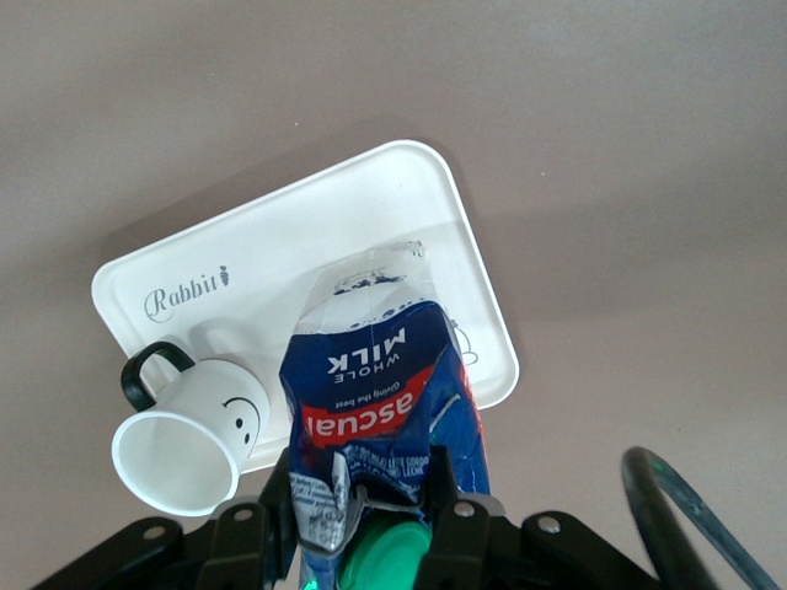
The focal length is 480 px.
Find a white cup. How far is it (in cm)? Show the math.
Position in the image: (181, 451)
Edge pixels: (158, 508), (206, 361)
Span in the image = √((206 - 158)² + (508 - 361)²) = 155 px
True span ≈ 11.5 cm
Depth = focal length · true span / span in the image = 480 · 11.5 / 155 = 35.6 cm
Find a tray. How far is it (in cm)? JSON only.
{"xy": [219, 288], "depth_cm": 37.8}
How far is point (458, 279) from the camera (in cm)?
35.6
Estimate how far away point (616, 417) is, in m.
0.393
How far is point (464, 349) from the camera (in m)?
0.378
